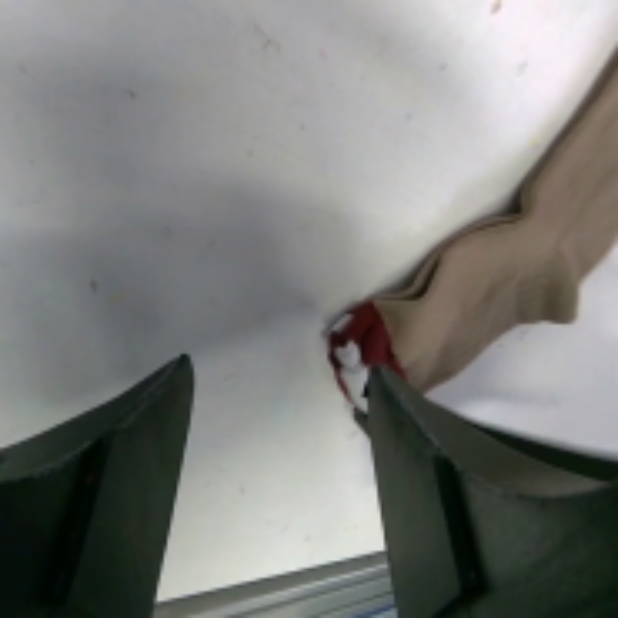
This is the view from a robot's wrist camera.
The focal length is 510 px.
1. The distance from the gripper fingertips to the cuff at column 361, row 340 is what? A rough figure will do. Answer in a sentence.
The gap from the gripper tips to the cuff at column 361, row 340 is around 5 cm.
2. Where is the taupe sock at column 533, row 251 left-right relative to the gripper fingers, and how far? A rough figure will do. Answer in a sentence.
The left/right displacement of the taupe sock at column 533, row 251 relative to the tool tip is 11 cm right.
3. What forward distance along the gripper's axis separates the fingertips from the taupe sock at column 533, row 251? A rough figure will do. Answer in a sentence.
The forward distance from the fingertips along the approach axis to the taupe sock at column 533, row 251 is 8 cm.
